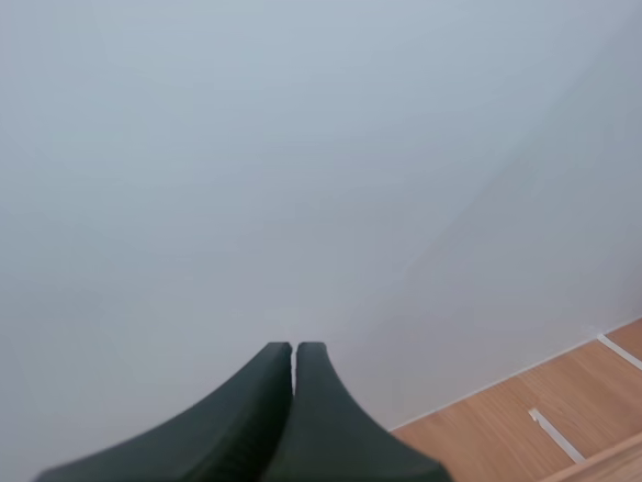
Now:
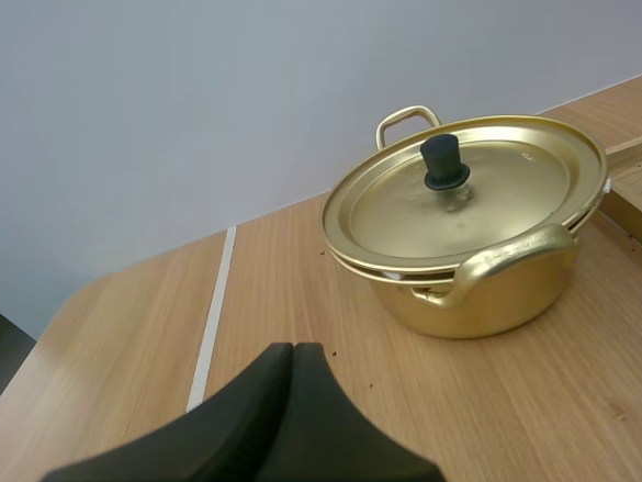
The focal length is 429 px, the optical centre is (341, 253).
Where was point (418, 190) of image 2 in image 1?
out of view
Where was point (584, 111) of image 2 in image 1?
[481, 412]
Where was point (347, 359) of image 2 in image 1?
out of view
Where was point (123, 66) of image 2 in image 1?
[100, 423]
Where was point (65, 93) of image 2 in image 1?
[34, 450]
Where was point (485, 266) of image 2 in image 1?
out of view
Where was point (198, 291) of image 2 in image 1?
out of view
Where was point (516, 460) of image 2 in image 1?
out of view
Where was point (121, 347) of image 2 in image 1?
out of view
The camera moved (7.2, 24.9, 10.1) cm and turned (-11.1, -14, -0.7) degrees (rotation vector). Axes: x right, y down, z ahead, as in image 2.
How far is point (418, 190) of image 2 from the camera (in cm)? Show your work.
In image 1: out of view, so can't triangulate
Depth ≈ 26.8 cm
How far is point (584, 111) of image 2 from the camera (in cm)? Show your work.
In image 1: (481, 412)
Lens distortion: small
With the camera's turn undone = (481, 412) rotated by (11.1, 14, 0.7) degrees = (596, 338)
Shift in y = 338 − 111 = 227 px
Pixels from centre = 338 − 253 = 85 px
Depth = (focal length × move down − pixels from centre × move ahead) / shift = (429 × 24.9 − 85 × 10.1) / 227 = (10682.1 − 858.5) / 227 = 9823.6 / 227 = 43.3 cm
